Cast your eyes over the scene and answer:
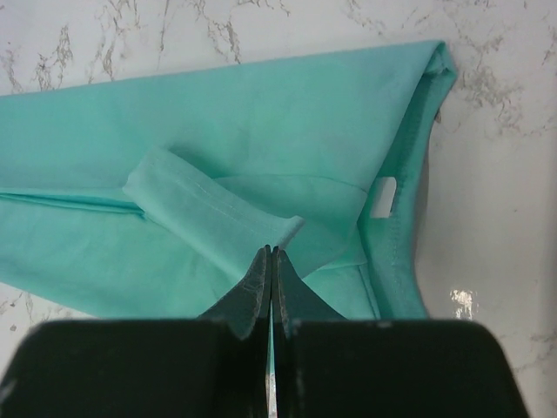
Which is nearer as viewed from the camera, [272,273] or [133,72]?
[272,273]

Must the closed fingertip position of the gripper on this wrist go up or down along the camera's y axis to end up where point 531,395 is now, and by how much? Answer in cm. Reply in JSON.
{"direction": "down", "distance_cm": 7.6}

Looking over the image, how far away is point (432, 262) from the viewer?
20.2 centimetres

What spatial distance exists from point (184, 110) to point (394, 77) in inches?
6.40

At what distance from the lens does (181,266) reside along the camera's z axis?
0.278 metres

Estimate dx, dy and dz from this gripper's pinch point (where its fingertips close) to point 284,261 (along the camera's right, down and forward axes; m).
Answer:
(0.005, -0.002, -0.023)

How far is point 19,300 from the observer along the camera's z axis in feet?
1.209

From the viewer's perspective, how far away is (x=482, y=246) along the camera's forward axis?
0.192 meters

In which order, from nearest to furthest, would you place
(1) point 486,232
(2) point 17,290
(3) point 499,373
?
(3) point 499,373 → (1) point 486,232 → (2) point 17,290

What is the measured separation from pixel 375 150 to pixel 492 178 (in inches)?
2.68

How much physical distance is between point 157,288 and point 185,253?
0.042m

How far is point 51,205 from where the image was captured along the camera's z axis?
354 millimetres

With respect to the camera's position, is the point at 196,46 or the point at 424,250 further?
the point at 196,46

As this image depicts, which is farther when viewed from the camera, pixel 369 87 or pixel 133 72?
pixel 133 72

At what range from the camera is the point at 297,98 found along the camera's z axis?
0.229 meters

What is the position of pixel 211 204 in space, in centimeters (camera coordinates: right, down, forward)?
(-4.0, -0.3, 20.8)

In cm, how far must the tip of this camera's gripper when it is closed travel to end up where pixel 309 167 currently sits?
8.6

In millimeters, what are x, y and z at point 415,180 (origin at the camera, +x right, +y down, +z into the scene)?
(82, -17, 201)

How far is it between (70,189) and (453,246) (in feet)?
1.108

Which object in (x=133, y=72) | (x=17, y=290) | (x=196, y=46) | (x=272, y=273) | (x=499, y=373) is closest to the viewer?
(x=499, y=373)

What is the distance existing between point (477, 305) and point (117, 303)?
28.2 centimetres

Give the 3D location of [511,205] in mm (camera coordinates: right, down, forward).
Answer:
(131, -3, 188)

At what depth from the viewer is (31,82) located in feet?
1.313

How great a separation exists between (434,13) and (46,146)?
38.4 centimetres

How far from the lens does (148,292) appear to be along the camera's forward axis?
0.954ft

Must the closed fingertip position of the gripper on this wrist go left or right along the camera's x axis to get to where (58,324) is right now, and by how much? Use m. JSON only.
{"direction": "left", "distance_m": 0.020}

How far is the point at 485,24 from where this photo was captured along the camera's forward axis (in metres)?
0.203
